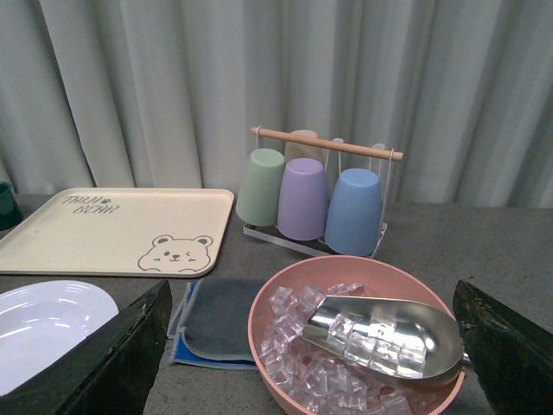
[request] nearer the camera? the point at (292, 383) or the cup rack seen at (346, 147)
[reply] the point at (292, 383)
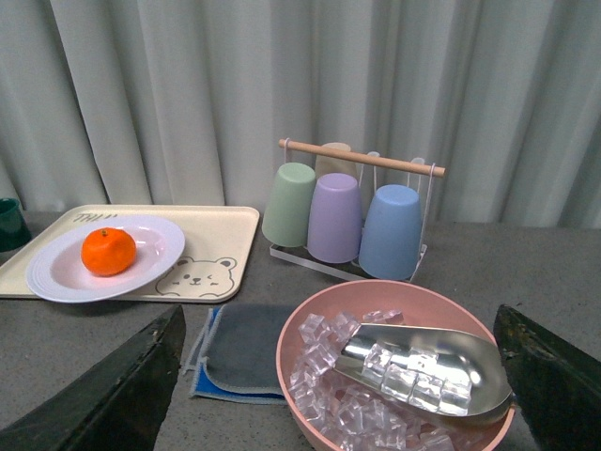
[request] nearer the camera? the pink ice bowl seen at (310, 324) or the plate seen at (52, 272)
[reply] the pink ice bowl
